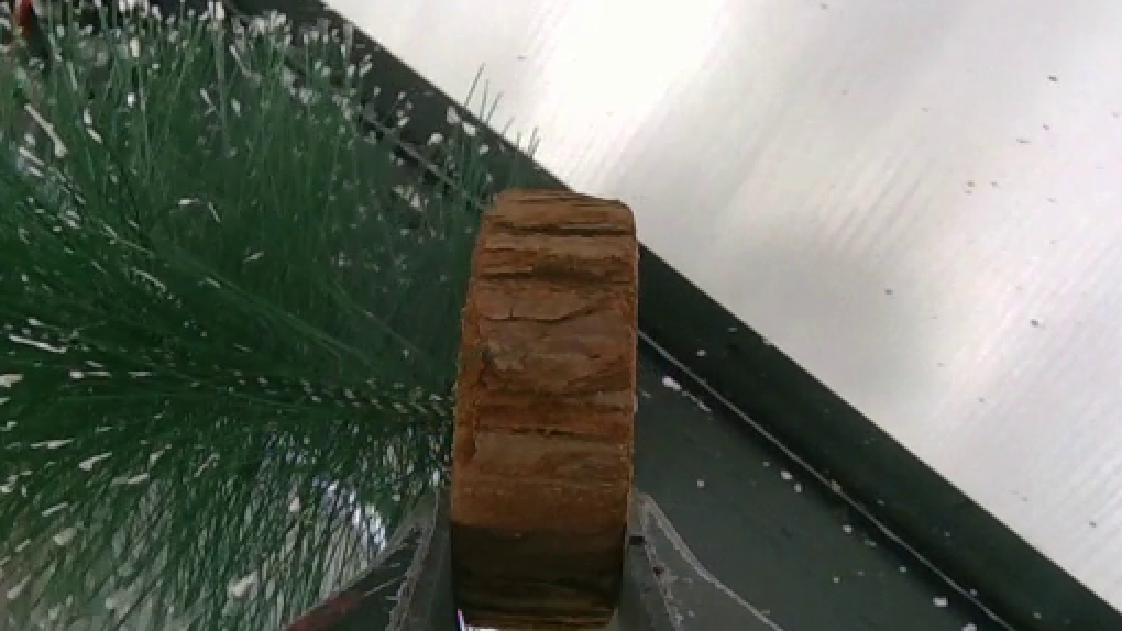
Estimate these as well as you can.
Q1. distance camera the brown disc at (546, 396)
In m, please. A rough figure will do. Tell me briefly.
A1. Somewhere near 0.12 m.

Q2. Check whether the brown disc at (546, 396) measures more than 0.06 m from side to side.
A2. nope

